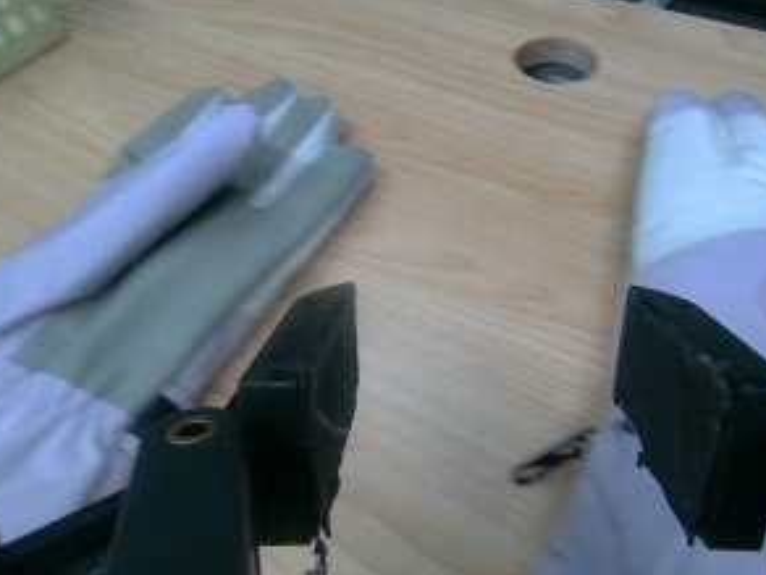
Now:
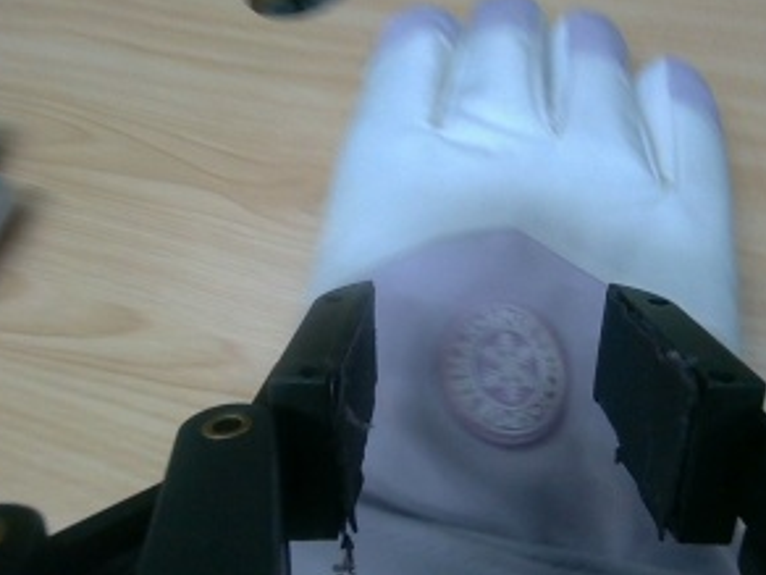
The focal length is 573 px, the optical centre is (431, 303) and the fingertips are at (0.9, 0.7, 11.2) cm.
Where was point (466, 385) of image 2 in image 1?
out of view
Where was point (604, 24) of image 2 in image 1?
out of view
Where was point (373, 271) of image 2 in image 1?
[696, 244]
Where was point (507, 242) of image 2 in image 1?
out of view
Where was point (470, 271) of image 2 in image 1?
out of view
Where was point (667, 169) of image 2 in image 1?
out of view
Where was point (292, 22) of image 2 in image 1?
[553, 86]
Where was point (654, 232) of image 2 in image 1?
out of view
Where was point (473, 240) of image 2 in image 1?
out of view
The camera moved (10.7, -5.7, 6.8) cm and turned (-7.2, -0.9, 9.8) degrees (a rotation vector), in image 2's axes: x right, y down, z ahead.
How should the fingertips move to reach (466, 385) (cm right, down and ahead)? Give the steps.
Same point in image 1: out of view, so can't triangulate
Estimated depth: about 10.3 cm
Right of the camera = (x - centre x) * depth / focal length = (466 - 431) * 10.3 / 573 = 0.6 cm
Down from the camera = (y - centre y) * depth / focal length = (385 - 303) * 10.3 / 573 = 1.5 cm
From the fingertips = (right, down, depth) - fingertips = (0.6, 1.5, 10.3) - (0.9, 0.7, 11.2) = (-0.3, 0.8, -0.9) cm
Would the fingertips close on that exact spot? yes
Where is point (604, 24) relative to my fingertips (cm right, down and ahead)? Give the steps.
Same point in image 1: out of view, so can't triangulate
Estimated depth: about 17.7 cm
Right of the camera = (x - centre x) * depth / focal length = (604 - 431) * 17.7 / 573 = 5.3 cm
Down from the camera = (y - centre y) * depth / focal length = (24 - 303) * 17.7 / 573 = -8.6 cm
From the fingertips = (right, down, depth) - fingertips = (5.3, -8.6, 17.7) - (0.9, 0.7, 11.2) = (4.4, -9.3, 6.5) cm
Would the fingertips close on that exact spot? no
